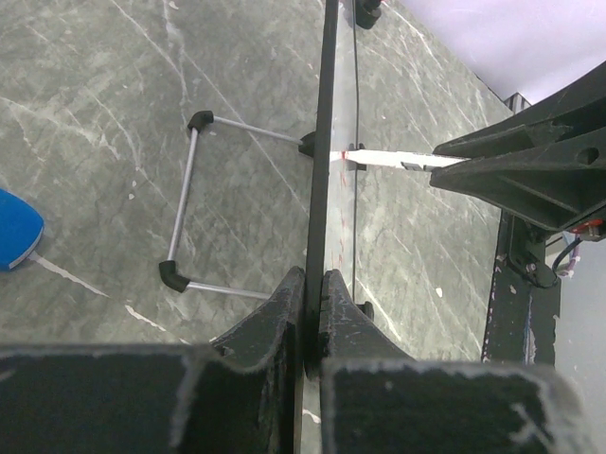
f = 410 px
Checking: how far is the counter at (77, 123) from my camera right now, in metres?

0.31

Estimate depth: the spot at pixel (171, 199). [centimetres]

32

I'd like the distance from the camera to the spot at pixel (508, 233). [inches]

21

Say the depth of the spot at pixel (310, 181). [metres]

0.39

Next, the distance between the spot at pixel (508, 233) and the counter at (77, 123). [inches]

19

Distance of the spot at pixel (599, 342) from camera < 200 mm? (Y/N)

N

